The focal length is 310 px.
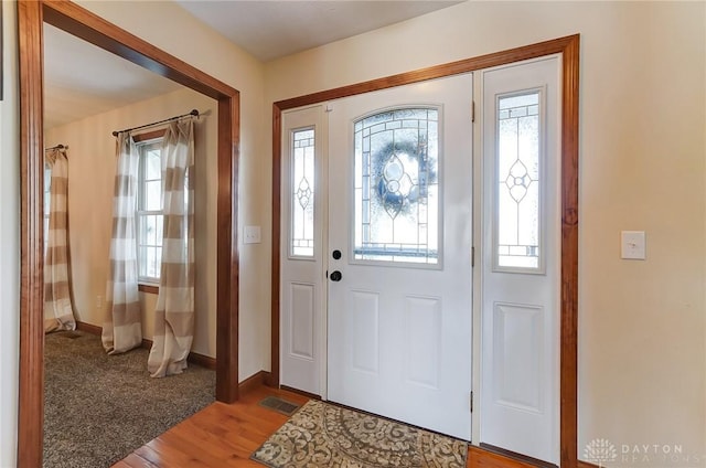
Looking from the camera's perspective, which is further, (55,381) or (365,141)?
(55,381)

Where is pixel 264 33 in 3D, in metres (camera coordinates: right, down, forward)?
(-0.57, -1.30, 2.01)

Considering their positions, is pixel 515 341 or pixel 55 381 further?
pixel 55 381

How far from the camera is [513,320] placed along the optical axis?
5.39 feet

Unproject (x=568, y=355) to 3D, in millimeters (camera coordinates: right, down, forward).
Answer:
(1052, 595, 1517)

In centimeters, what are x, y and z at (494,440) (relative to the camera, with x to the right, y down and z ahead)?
(77, 112, 168)

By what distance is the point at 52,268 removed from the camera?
3.62 m

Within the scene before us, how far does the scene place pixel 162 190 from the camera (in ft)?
9.59

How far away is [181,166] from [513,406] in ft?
9.67

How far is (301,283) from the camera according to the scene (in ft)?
7.34

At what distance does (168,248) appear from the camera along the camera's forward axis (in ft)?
8.61

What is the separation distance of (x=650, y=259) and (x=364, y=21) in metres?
1.96

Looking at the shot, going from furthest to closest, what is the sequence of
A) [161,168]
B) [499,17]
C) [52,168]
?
[52,168] → [161,168] → [499,17]

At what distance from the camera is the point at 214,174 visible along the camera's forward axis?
2.68 metres

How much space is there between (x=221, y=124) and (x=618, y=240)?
239cm

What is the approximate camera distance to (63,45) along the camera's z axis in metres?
2.09

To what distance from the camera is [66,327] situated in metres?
3.57

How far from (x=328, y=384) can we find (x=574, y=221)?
5.80ft

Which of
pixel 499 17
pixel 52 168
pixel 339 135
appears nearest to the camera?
pixel 499 17

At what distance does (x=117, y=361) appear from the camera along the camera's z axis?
2.79 m

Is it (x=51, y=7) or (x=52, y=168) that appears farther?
(x=52, y=168)

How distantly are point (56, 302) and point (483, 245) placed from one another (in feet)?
15.1

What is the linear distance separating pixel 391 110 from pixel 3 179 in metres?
1.82
